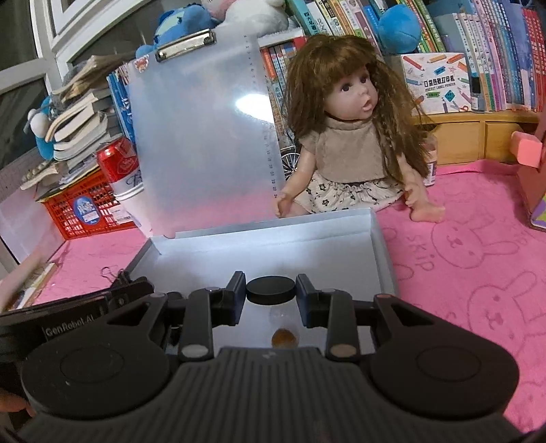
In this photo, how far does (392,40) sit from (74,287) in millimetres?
663

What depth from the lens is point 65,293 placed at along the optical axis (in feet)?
1.114

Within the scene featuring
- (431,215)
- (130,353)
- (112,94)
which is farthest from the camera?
(112,94)

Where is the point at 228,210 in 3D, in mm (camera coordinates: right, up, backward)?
(-61, 9, -371)

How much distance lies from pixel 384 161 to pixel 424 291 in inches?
6.38

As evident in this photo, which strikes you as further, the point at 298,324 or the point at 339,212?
the point at 339,212

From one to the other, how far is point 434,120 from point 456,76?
0.089m

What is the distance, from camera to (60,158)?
409mm

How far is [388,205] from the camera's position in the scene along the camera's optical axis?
0.312m

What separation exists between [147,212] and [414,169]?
0.408 meters

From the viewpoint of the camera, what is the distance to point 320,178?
13.58 inches

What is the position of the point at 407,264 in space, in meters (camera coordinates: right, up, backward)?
(0.139, -0.048, -0.227)

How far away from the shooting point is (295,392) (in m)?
0.043

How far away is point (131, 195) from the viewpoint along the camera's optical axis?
1.218ft

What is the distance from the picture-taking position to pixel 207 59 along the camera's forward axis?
327mm

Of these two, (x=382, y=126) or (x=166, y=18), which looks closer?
(x=382, y=126)

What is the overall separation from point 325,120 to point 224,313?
10.22 inches

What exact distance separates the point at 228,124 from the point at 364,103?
19.4 cm

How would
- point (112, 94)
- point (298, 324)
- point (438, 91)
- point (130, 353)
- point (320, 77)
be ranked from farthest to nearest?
point (112, 94) > point (438, 91) > point (320, 77) > point (298, 324) > point (130, 353)

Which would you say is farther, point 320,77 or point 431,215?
point 431,215

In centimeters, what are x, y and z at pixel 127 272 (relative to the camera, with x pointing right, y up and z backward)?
(-18.4, -7.2, -28.7)

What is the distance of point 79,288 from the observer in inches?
13.57

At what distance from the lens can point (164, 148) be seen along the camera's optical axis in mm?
368
